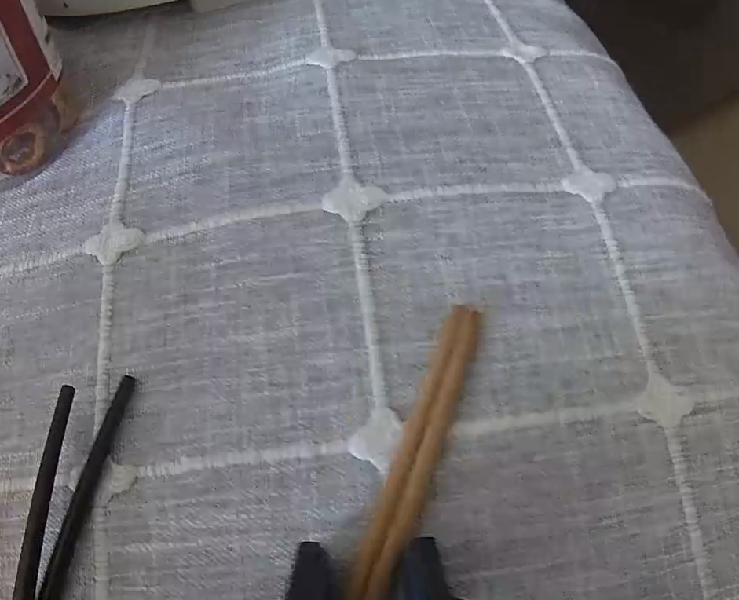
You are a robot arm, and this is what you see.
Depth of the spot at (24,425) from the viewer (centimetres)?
13 cm.
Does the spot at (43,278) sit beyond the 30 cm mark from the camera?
No.
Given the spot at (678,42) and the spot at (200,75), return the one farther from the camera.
The spot at (678,42).
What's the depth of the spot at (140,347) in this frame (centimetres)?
14 cm.
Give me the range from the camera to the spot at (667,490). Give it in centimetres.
12 cm.
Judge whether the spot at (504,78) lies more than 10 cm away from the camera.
Yes.
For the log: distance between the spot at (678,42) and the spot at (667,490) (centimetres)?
52 cm.
